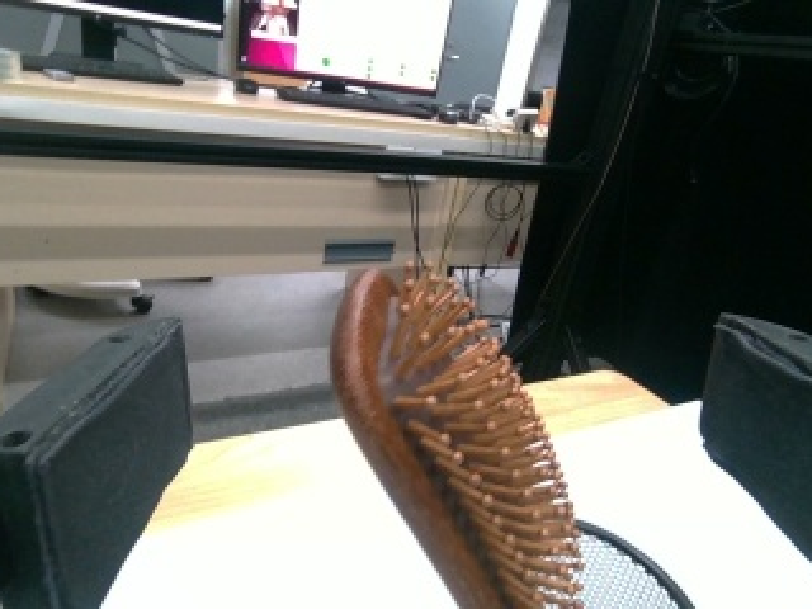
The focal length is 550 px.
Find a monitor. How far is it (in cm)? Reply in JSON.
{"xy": [343, 44], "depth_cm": 157.3}
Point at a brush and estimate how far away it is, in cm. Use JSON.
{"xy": [442, 422], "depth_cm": 13.8}
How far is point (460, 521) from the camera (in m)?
0.14
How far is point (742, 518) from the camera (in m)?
0.41
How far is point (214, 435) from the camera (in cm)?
133.1
